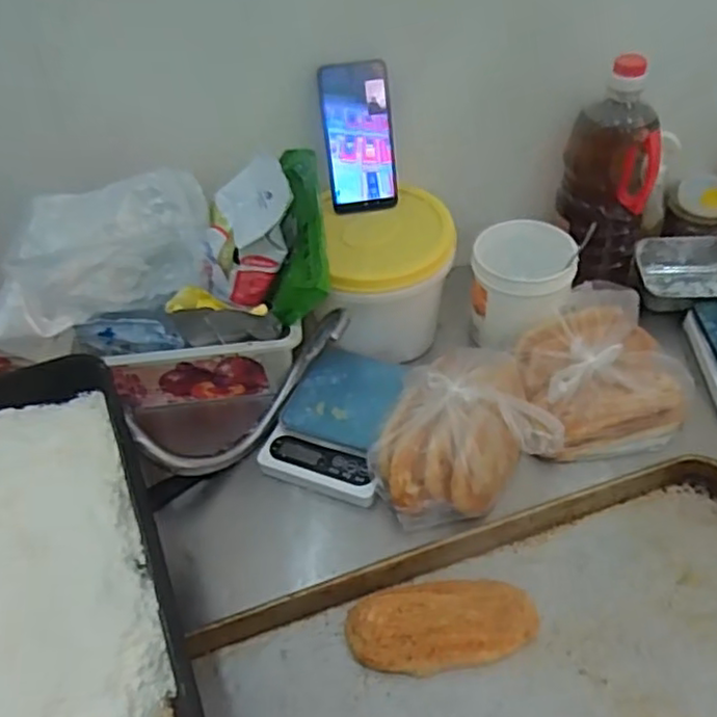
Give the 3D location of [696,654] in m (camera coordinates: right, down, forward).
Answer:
(0.293, 0.256, 0.608)

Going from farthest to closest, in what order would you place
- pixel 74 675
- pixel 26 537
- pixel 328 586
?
pixel 328 586 → pixel 26 537 → pixel 74 675

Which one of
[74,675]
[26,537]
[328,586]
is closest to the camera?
[74,675]

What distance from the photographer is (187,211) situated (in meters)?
0.74

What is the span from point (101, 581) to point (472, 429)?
1.193 ft

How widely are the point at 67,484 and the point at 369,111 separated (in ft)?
1.63

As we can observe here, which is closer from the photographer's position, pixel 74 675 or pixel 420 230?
pixel 74 675

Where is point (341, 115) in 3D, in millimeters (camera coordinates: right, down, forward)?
(-19, -269, 778)

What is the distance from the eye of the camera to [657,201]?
909 mm

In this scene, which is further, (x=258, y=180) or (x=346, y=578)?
(x=258, y=180)

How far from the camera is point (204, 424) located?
2.822 feet

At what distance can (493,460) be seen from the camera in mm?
706

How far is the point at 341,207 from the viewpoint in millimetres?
821

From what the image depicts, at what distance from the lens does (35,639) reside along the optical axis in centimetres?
49.6

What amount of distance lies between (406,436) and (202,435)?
0.29 meters

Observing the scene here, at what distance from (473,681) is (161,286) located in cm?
49.2

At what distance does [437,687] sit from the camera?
59.1 cm

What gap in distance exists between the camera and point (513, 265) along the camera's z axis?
883mm

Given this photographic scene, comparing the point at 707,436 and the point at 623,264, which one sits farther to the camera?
the point at 623,264

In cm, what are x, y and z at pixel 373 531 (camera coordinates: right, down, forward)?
(1.5, 17.3, 70.3)

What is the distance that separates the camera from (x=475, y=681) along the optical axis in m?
0.59

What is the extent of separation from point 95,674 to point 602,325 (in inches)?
22.95

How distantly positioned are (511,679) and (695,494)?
0.28 metres
